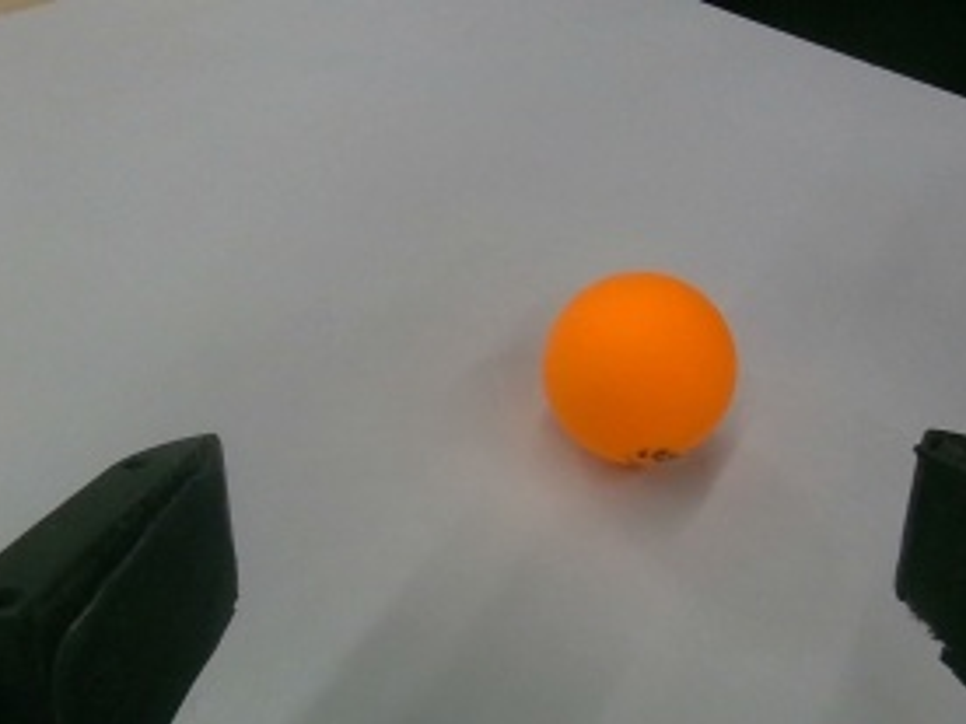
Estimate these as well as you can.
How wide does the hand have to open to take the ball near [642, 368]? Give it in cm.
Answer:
3.8 cm
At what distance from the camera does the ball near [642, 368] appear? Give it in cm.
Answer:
14.2 cm
